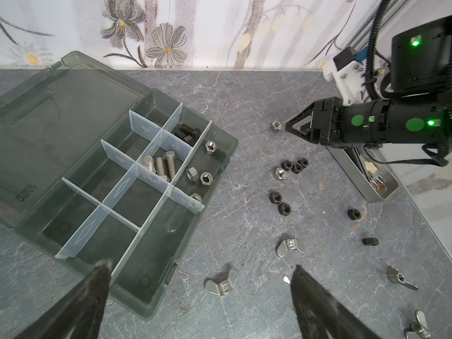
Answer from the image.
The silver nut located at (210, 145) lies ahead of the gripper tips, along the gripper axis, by 31.0 cm.
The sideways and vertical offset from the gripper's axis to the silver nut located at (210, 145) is 2.5 cm right and 5.1 cm down.
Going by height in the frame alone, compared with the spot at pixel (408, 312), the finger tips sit higher.
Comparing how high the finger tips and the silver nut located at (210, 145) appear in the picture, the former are lower.
